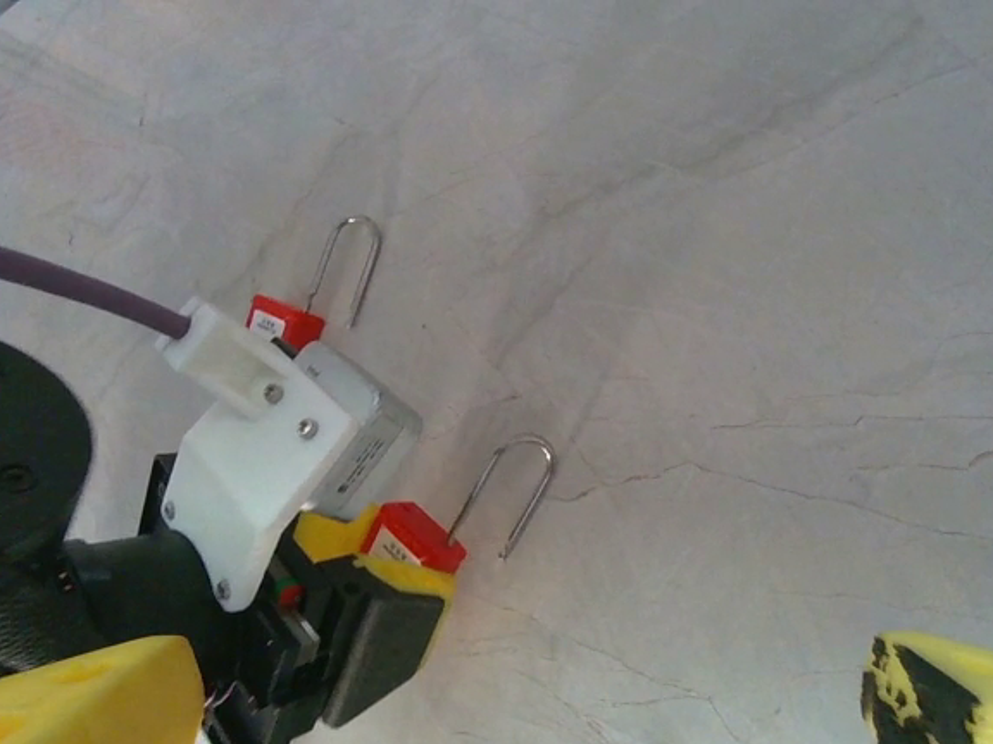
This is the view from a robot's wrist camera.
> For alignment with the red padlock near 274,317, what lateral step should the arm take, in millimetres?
left by 131 mm
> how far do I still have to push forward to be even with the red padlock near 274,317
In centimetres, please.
27.5 cm
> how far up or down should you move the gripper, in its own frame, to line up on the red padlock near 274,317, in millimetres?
down by 39 mm
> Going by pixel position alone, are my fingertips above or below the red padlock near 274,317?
below
